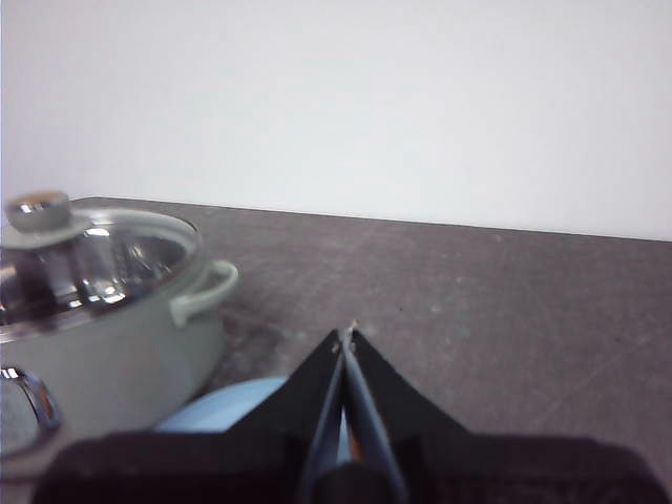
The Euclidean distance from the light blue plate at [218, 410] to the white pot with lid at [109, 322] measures 123 millimeters.
